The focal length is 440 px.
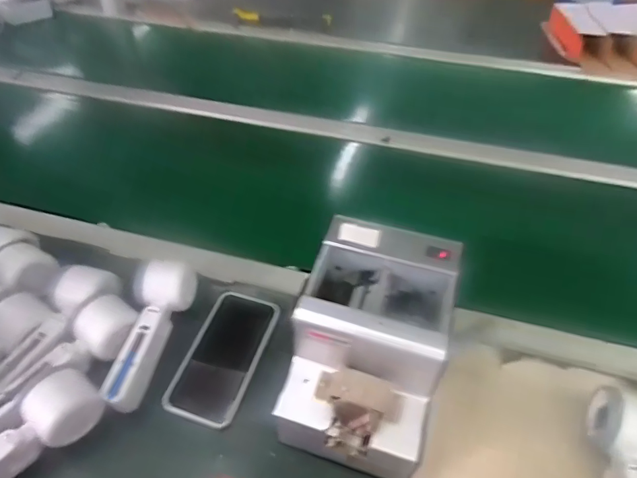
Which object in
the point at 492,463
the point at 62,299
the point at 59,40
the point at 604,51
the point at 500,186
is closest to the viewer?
the point at 492,463

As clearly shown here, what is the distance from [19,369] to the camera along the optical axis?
0.42m

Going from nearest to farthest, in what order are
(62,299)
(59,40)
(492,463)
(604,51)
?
(492,463) < (62,299) < (604,51) < (59,40)

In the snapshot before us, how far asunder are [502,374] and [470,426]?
0.07 m

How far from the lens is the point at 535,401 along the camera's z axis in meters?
0.45

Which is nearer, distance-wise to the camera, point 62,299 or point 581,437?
point 581,437

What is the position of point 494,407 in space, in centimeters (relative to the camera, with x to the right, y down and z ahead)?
(17.5, 16.9, 44.2)

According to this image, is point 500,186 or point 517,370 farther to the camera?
point 500,186

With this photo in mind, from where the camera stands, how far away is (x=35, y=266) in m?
0.48

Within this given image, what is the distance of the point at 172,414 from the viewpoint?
0.44 m

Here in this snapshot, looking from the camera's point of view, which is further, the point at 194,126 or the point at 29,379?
the point at 194,126

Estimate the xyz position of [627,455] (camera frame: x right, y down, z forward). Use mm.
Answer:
(262, 184, 376)

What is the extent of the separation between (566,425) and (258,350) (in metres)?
0.31

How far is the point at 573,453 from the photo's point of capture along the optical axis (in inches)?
16.05

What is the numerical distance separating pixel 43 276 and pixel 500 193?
588mm

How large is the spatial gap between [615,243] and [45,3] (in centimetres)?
123.8

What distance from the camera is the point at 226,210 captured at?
3.719 feet

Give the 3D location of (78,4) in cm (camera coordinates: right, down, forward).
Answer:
(-61.6, -60.1, 112.7)

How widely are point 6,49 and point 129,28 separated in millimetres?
274

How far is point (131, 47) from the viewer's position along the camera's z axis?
1.14m

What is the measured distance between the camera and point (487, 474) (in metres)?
0.40

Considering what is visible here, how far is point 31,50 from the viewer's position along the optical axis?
1.05m

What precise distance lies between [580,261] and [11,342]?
0.67 meters
